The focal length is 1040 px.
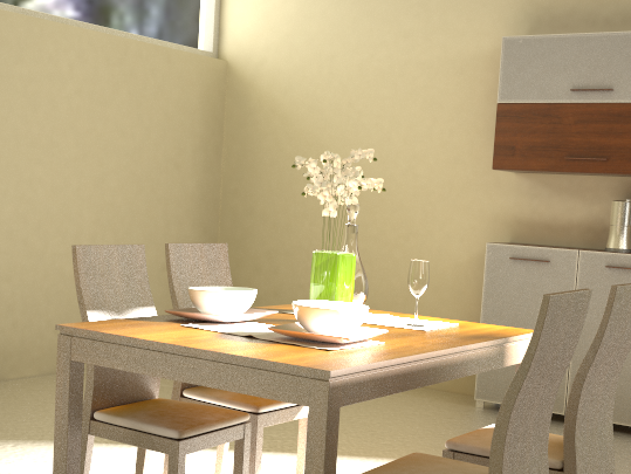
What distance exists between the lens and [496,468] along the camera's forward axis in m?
2.60

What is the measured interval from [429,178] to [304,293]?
1.27m

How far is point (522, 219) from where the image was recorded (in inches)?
258

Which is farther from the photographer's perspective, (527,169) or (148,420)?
(527,169)

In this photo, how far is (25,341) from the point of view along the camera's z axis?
252 inches

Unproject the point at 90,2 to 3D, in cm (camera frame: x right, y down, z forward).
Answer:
(-146, -152, 684)

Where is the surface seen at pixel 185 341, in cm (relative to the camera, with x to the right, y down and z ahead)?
(-37, 30, 295)

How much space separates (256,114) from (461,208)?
1.81 metres

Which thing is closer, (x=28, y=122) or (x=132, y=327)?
(x=132, y=327)

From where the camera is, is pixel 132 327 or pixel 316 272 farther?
pixel 316 272

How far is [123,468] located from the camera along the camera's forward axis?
4456 millimetres

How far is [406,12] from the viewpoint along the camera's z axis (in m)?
7.01

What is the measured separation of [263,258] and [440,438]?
2620 millimetres

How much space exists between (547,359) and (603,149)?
3510mm

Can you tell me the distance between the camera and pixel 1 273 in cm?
621

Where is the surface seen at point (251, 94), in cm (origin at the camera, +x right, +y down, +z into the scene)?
(-48, -105, 773)

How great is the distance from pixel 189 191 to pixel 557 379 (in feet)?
16.6

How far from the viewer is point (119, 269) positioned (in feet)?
11.9

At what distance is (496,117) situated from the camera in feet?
20.6

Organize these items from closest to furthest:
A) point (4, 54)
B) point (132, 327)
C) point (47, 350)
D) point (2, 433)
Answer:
point (132, 327), point (2, 433), point (4, 54), point (47, 350)

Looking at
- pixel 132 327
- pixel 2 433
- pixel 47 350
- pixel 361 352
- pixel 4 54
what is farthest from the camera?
pixel 47 350

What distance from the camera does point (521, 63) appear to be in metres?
6.20

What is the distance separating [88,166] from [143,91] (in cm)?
72
